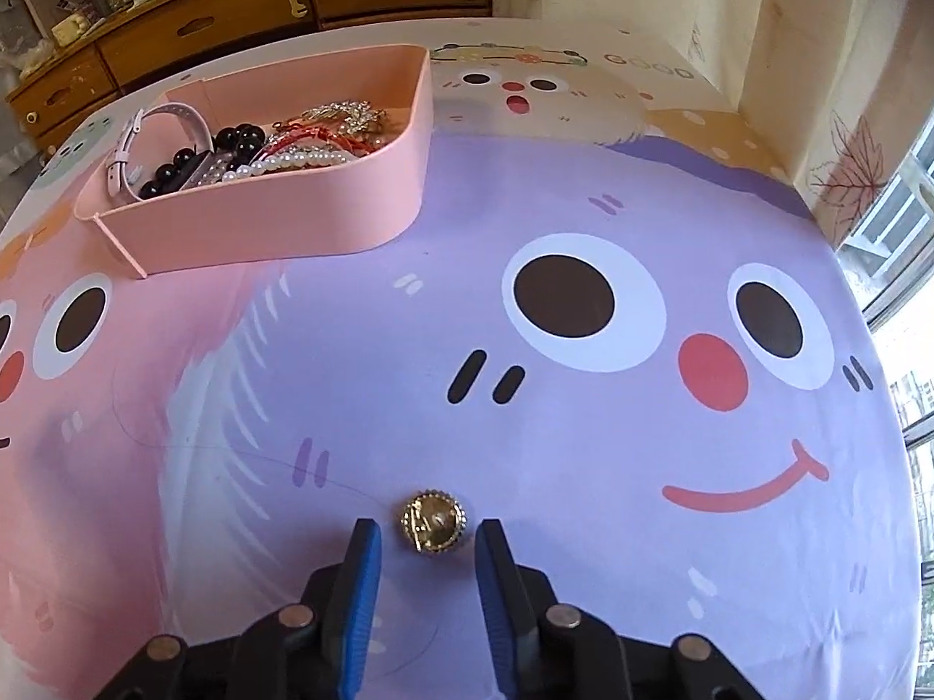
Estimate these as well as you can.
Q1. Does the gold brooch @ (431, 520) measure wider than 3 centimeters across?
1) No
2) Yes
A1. 1

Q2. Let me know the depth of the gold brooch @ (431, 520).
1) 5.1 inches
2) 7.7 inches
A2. 1

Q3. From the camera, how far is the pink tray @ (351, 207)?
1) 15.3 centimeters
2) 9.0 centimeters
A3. 1

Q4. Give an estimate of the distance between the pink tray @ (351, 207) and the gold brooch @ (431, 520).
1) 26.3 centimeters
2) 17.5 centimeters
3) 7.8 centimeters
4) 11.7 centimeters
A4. 4

